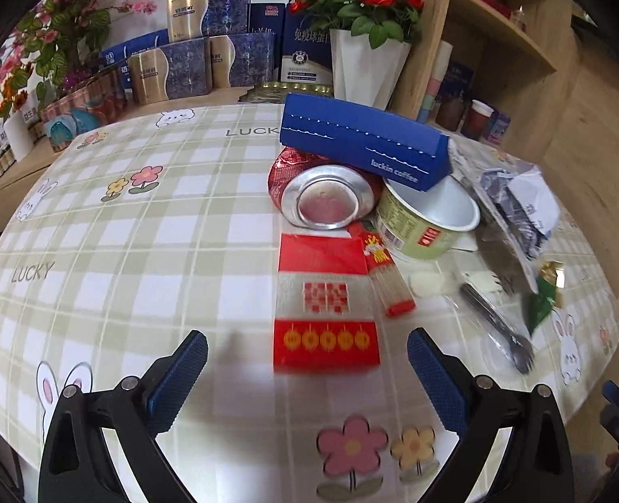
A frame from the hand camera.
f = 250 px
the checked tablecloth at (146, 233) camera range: 0.183 meters
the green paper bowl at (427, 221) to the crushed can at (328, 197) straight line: 0.070 meters
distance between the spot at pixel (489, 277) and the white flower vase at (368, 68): 0.443 meters
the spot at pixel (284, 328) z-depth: 0.125 meters
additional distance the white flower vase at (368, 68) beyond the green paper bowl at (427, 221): 0.238 meters
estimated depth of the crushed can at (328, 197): 0.170 meters
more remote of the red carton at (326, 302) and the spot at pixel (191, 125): the spot at pixel (191, 125)
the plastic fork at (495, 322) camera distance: 0.152 meters
